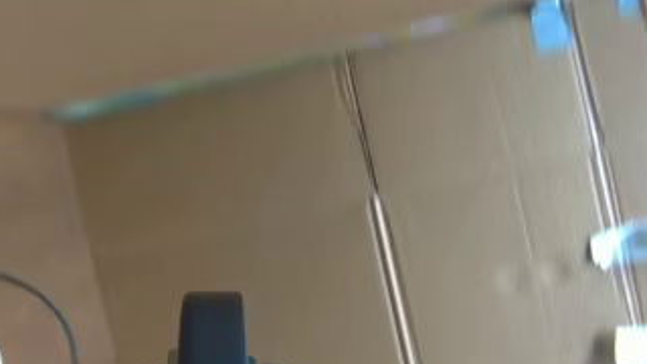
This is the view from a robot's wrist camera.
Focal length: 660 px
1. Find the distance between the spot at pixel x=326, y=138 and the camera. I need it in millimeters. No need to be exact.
973
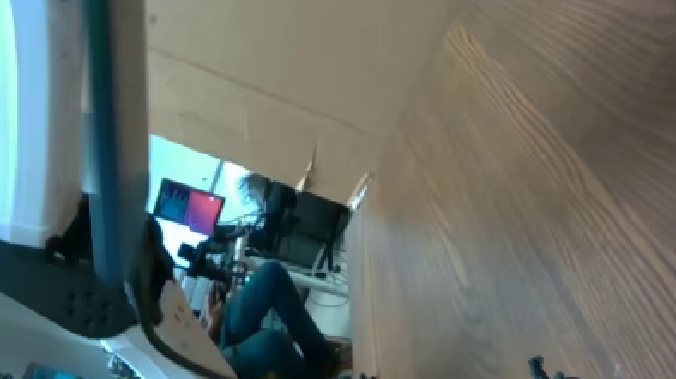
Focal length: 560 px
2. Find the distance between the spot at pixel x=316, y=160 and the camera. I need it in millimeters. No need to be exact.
1034
